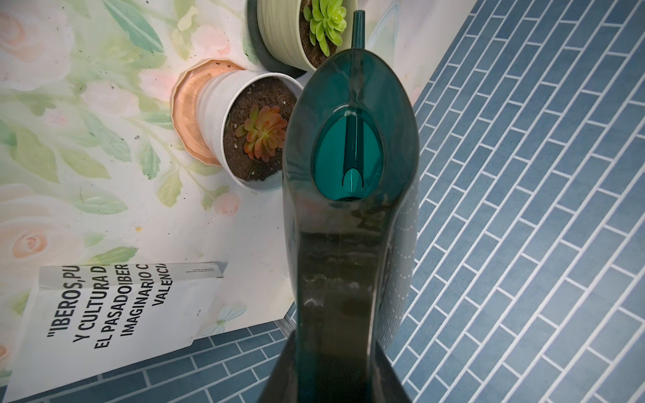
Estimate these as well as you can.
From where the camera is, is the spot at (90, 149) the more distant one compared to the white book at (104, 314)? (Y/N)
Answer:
N
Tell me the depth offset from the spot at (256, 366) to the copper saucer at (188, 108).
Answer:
About -298 millimeters
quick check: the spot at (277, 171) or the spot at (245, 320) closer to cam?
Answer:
The spot at (277, 171)
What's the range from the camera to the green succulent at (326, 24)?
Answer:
About 274 millimeters
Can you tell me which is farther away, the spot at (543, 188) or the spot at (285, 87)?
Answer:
The spot at (543, 188)
